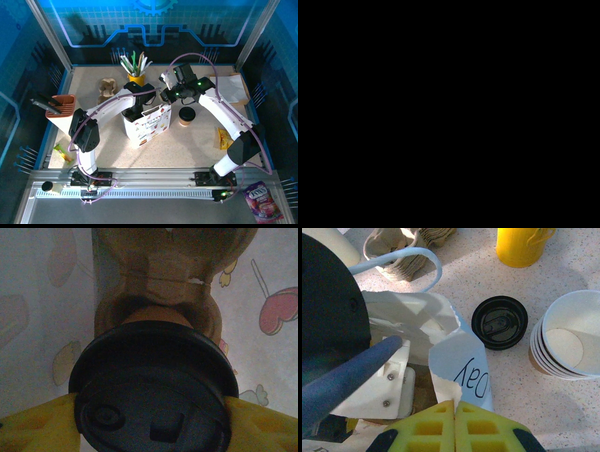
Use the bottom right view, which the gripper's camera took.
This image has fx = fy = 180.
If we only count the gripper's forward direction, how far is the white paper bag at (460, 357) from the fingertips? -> 2.1 centimeters.
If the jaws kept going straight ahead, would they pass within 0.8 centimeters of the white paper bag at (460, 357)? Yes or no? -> No.
